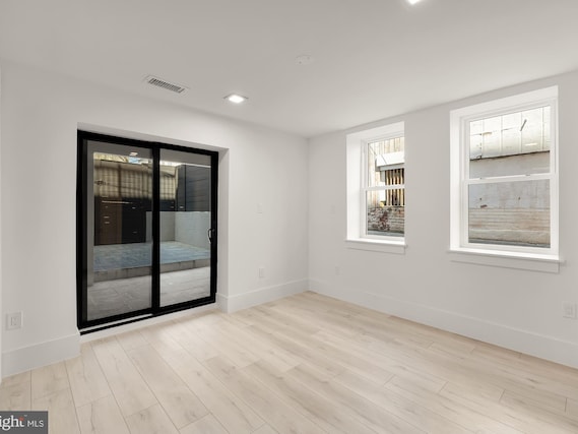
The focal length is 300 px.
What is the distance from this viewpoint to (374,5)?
1.71 meters

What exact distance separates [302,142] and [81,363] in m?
3.71

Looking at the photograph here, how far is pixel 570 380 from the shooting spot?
2183 millimetres

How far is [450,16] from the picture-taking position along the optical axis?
177 cm

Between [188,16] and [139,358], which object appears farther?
[139,358]

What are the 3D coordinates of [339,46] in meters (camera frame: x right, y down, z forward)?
(0.37, -1.21, 2.14)

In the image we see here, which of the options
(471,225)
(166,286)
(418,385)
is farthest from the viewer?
(166,286)

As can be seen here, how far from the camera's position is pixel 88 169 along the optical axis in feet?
10.2

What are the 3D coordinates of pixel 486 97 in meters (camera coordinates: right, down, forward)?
(1.92, -1.16, 2.85)

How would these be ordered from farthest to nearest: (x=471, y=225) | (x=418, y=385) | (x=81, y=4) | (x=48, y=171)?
(x=471, y=225) > (x=48, y=171) > (x=418, y=385) > (x=81, y=4)

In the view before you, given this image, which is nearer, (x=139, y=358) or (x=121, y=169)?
(x=139, y=358)

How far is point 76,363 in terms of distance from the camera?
8.59 feet

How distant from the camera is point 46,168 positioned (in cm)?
264

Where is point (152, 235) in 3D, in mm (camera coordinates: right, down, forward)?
(-1536, 208, 3510)

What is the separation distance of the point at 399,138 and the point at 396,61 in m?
1.82

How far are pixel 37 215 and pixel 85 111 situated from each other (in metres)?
1.00

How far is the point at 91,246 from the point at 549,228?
4428 millimetres

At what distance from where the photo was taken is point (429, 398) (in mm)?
2029

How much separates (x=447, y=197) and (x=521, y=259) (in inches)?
35.2

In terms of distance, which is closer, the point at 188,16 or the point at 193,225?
the point at 188,16

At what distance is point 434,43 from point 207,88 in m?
1.99

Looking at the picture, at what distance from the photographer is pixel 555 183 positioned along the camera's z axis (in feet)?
8.72

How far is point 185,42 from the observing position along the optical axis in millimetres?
2144
